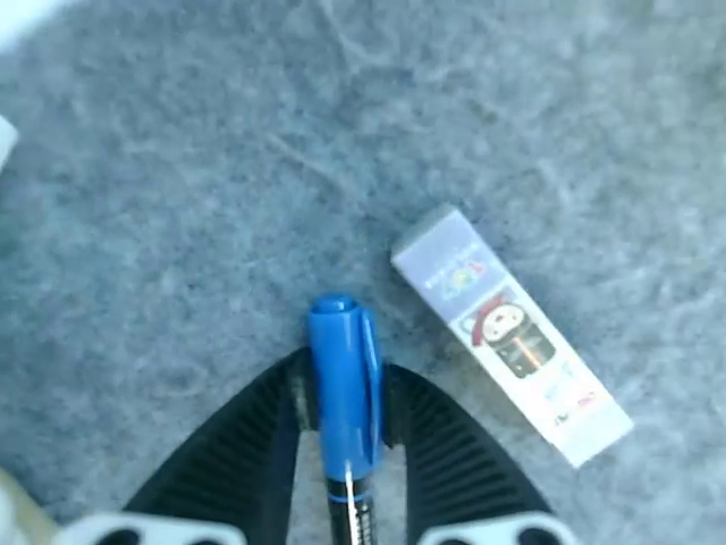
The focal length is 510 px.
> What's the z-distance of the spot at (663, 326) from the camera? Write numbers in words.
eleven centimetres
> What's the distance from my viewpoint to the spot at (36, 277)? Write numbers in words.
eleven centimetres
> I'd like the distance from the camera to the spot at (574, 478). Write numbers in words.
twelve centimetres
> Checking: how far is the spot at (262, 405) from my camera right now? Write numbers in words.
ten centimetres
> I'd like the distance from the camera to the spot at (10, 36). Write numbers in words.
ten centimetres
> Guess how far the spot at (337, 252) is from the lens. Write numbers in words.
eleven centimetres
